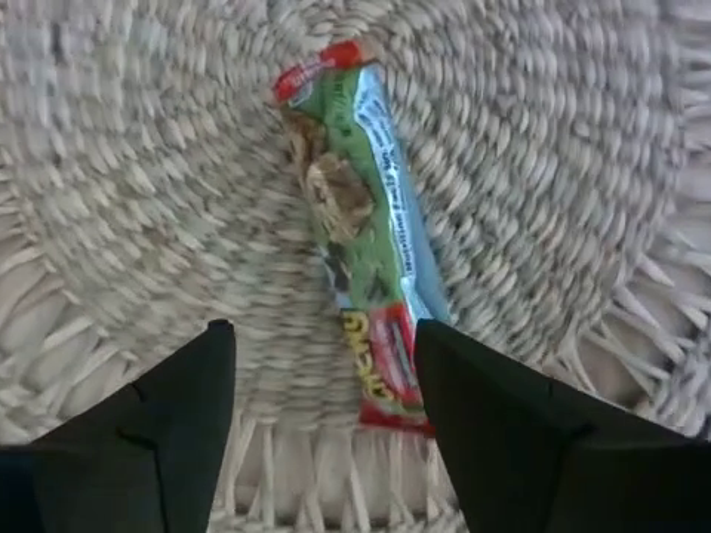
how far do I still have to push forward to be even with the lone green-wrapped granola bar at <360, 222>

I'd say 0.046 metres.

